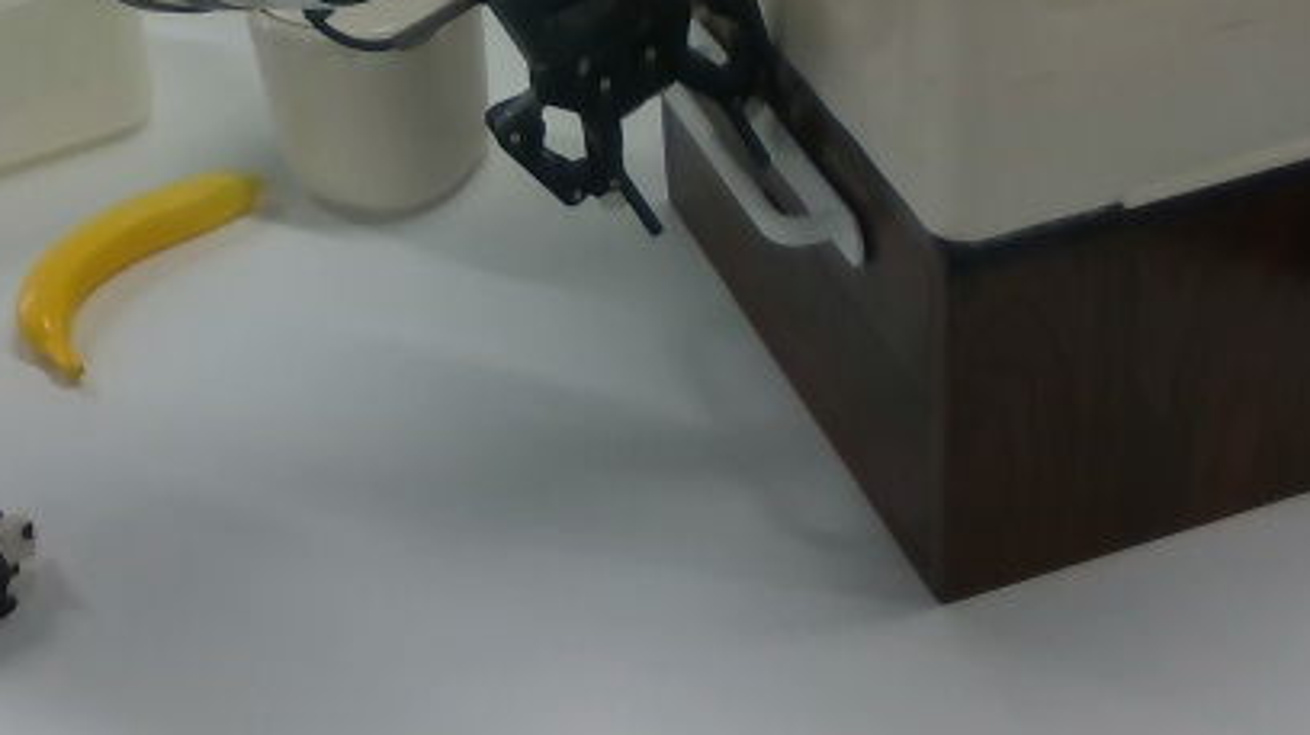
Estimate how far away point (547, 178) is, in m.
0.920
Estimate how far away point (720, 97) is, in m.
0.923
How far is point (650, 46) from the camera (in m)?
0.892
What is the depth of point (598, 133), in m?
0.911
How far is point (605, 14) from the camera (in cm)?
85.8
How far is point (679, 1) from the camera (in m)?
0.896
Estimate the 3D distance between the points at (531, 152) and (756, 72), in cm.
11.4
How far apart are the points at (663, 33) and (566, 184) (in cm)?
8.6
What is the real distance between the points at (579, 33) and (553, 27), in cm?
1.2
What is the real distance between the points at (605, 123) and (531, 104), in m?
0.036
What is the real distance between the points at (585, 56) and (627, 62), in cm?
4.1
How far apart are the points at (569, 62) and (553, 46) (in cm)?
1.1
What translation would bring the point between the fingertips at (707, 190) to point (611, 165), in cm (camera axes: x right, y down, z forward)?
-5.1, -1.4, -3.6
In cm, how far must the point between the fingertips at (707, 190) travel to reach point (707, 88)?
7.0
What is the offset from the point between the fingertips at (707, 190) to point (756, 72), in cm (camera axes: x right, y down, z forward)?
1.7, -5.8, -4.0
